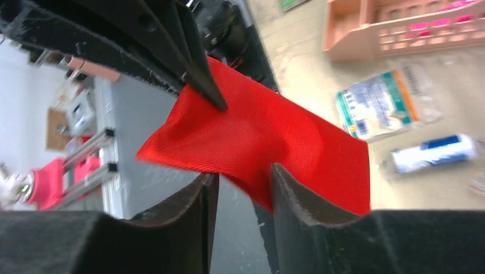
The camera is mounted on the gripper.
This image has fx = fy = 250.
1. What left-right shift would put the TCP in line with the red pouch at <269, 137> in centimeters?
1.7 centimetres right
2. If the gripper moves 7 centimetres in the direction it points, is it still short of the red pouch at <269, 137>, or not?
no
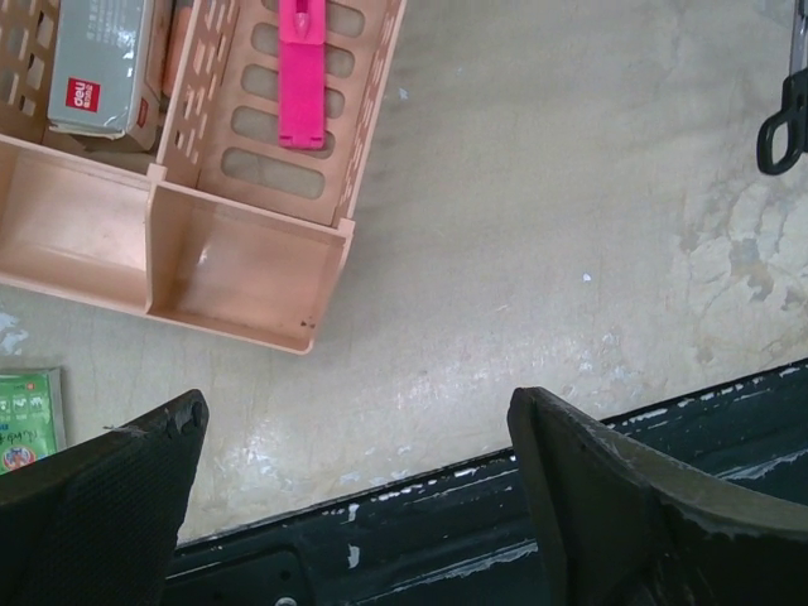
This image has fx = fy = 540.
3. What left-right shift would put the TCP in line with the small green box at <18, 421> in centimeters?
18.8 centimetres left
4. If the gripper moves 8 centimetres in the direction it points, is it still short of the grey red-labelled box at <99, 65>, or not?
yes
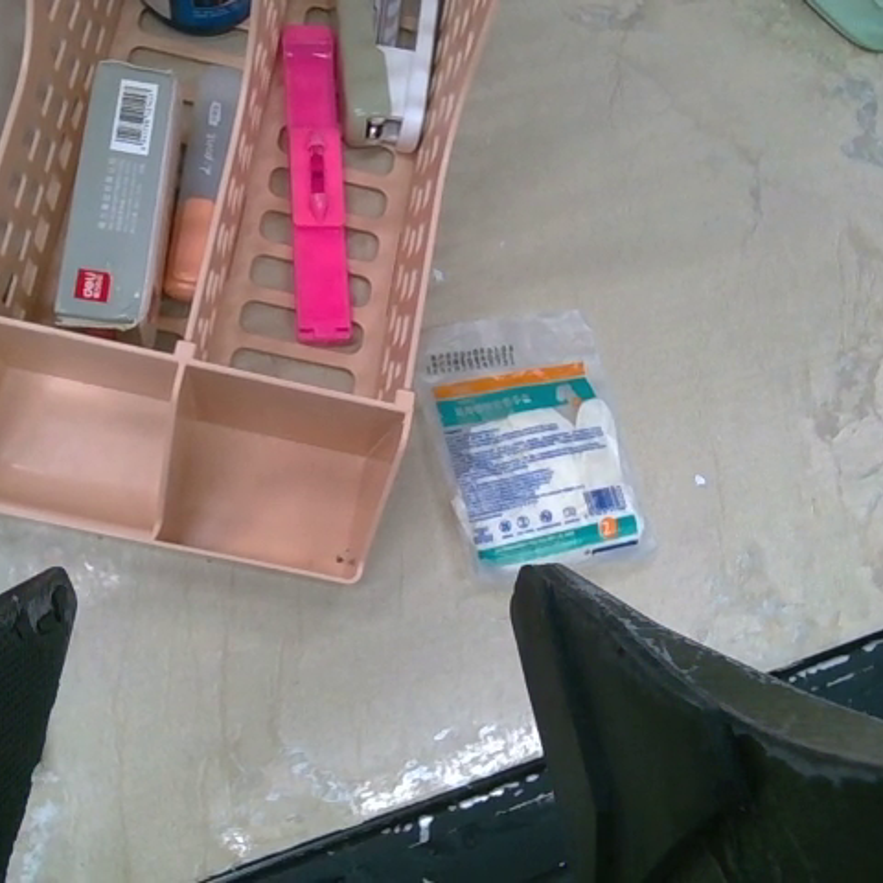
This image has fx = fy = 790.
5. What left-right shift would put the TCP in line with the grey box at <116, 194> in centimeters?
8.5 centimetres left
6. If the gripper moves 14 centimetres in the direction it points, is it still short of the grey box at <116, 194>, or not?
yes
